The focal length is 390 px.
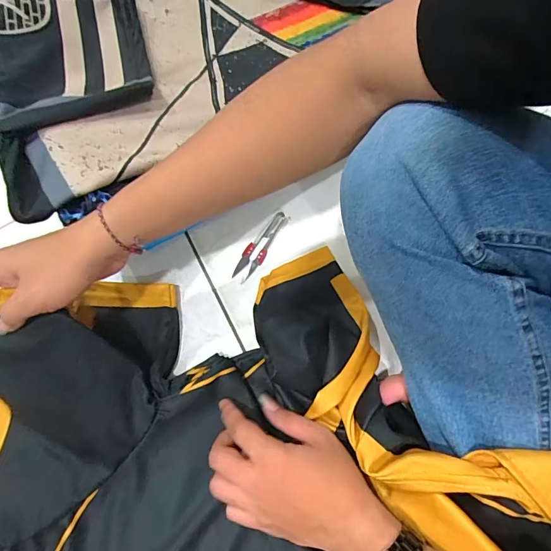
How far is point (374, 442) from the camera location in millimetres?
318

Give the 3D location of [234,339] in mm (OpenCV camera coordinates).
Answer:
(-46, 72, 432)

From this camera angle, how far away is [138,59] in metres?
0.423

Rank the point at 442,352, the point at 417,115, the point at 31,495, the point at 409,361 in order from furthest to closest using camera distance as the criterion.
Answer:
the point at 31,495 → the point at 409,361 → the point at 442,352 → the point at 417,115

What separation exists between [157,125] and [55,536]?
395 mm

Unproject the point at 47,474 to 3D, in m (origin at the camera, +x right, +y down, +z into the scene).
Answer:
(-0.211, 0.184, 0.358)

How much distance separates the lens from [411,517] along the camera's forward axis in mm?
313

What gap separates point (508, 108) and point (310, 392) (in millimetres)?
269

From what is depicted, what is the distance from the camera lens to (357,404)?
1.155ft

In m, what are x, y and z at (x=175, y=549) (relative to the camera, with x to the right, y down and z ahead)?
(-0.092, 0.252, 0.356)

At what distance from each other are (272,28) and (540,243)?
410 millimetres

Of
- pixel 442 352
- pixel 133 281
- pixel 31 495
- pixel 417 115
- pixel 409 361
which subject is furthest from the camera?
pixel 133 281

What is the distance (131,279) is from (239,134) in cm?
24.9

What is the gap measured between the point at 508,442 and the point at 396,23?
0.299 metres

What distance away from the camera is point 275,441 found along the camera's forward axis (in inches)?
12.81

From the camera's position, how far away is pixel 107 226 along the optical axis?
0.308 m

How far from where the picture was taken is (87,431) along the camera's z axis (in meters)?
0.366

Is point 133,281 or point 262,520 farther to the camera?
point 133,281

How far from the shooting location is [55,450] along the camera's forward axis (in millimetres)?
365

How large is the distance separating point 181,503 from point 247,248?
0.908 feet

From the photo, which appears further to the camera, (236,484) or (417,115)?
(236,484)

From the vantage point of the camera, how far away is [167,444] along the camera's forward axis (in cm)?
38.4

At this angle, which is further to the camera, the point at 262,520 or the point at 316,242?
the point at 316,242
